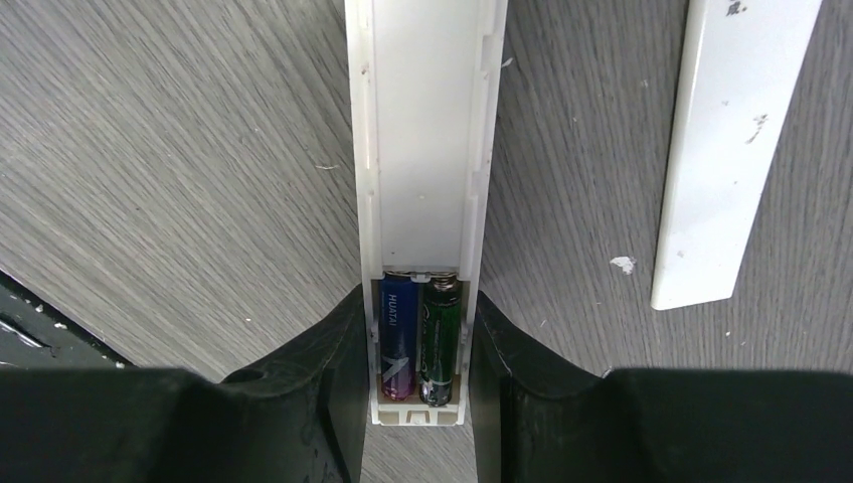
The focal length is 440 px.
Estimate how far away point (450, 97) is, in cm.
8.8
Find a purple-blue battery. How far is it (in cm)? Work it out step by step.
Pixel: (398, 289)
Edge pixels: (379, 337), (416, 337)
Apparent size = 416 - 379 = 37 px
Actual size ≈ 1.0 cm
Depth = focal length × actual size / apparent size = 440 × 1.0 / 37 = 11.9 cm
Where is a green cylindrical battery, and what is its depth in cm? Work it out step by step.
Pixel: (443, 291)
Edge pixels: (422, 340), (458, 342)
Apparent size = √((458 - 422)² + (342 - 340)²) = 36 px
Actual size ≈ 1.0 cm
Depth = focal length × actual size / apparent size = 440 × 1.0 / 36 = 12.2 cm
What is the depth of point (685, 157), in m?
0.12
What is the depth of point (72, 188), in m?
0.12
